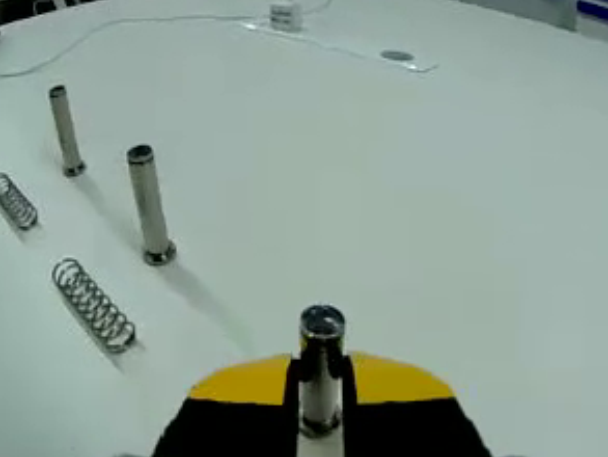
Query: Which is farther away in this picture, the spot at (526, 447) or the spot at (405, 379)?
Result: the spot at (526, 447)
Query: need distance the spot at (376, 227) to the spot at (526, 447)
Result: ~136 millimetres
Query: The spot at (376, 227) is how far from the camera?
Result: ~231 millimetres
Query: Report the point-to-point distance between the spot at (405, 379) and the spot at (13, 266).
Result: ~195 millimetres
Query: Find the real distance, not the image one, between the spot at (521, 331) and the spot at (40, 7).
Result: ~2563 millimetres
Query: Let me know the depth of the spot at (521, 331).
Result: ~174 millimetres
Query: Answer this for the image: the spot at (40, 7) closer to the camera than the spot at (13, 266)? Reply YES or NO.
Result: NO
